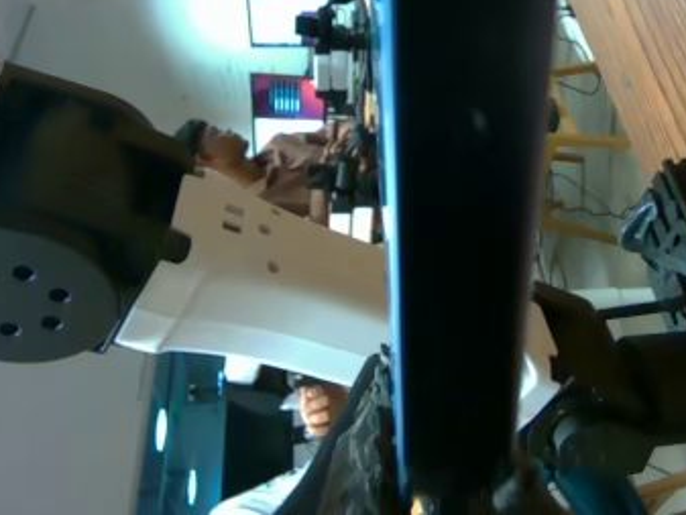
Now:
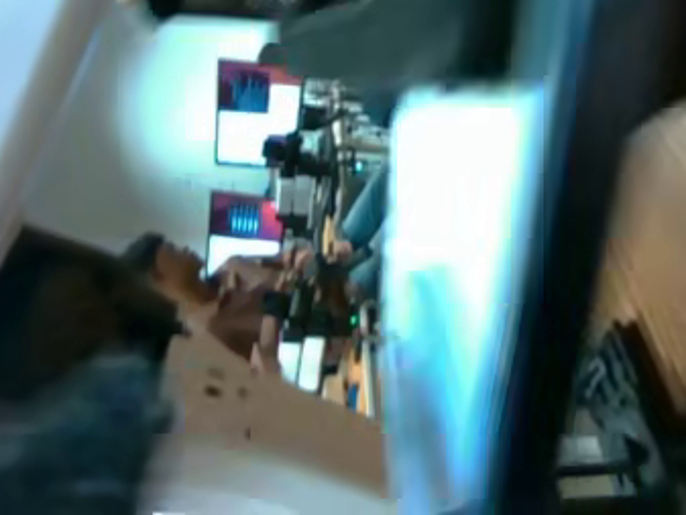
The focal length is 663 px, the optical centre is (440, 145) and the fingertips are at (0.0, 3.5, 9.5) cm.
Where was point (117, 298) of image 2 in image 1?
[118, 137]
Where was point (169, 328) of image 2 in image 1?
[181, 168]
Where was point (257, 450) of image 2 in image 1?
[284, 283]
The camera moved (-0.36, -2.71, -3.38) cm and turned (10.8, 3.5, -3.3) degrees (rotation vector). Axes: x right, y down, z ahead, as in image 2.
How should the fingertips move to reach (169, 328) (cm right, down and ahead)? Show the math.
In image 1: (181, 168)
Lens distortion: small
With the camera's turn undone = (181, 168) rotated by (-10.8, -3.5, 3.3) degrees = (122, 281)
Disparity in x = 122 − 169 = -47 px
Pixels from centre = 122 − 440 = -318 px
Depth = (focal length × move right − pixels from centre × move ahead) / disparity = (663 × (-0.36) − (-318) × (-3.38)) / (-47) = (-238.68 − 1074.84) / (-47) = -1313.52 / (-47) = 27.9 cm
Right of the camera = (x − centre x) × depth / focal length = (169 − 440) × 27.9 / 663 = -11.4 cm
Down from the camera = (y − centre y) × depth / focal length = (328 − 145) × 27.9 / 663 = 7.7 cm
Offset = (right, down, depth) − fingertips = (-11.4, 7.7, 27.9) − (0.0, 3.5, 9.5) = (-11.4, 4.2, 18.4) cm
Between the fingers? no
